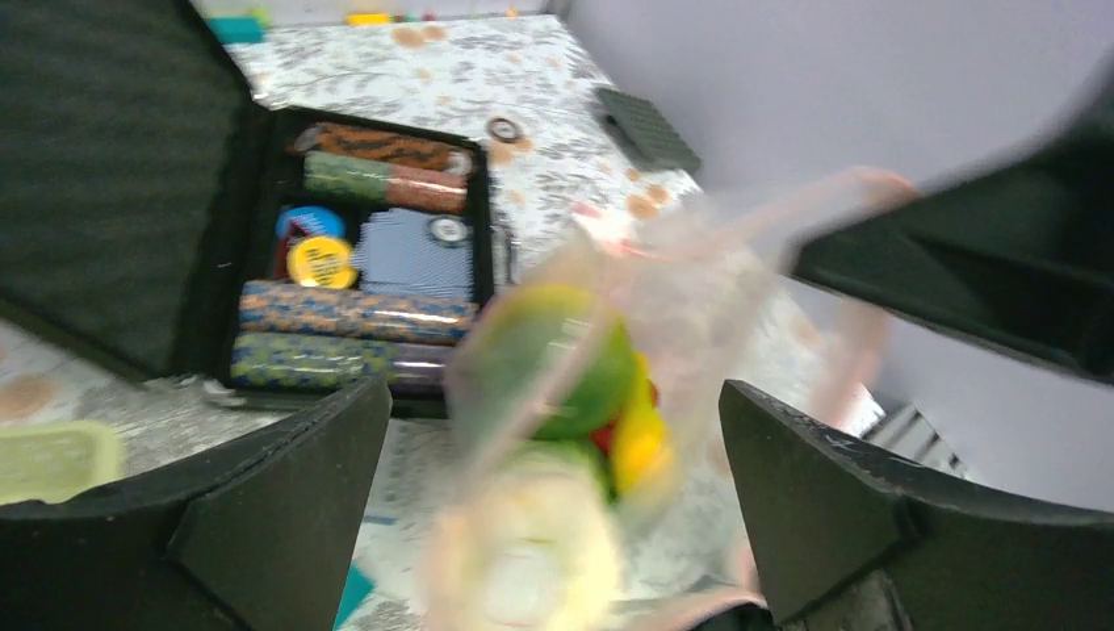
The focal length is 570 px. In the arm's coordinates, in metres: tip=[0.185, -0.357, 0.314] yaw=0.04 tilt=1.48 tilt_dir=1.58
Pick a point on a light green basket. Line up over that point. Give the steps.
Light green basket: pixel (59, 456)
Spot straight below the gripper: (396, 581)
Gap right in the picture ≈ -0.193 m
Gap up in the picture ≈ 0.039 m
Picture right, in the arm's axes = (cos(yaw), sin(yaw)) = (cos(0.04), sin(0.04)) = (0.999, 0.040)
Picture up, in the arm's axes = (-sin(yaw), cos(yaw)) = (-0.040, 0.999)
Move = gap right × picture right + gap up × picture up = -0.193 × (0.999, 0.040) + 0.039 × (-0.040, 0.999) = (-0.194, 0.031) m
New position = tip + move = (0.185, -0.357) + (-0.194, 0.031) = (-0.009, -0.326) m
Length of the move = √((-0.194)² + 0.031²) = 0.196 m
Lined up already (within 0.02 m)? 0.196 ≥ 0.02, so no
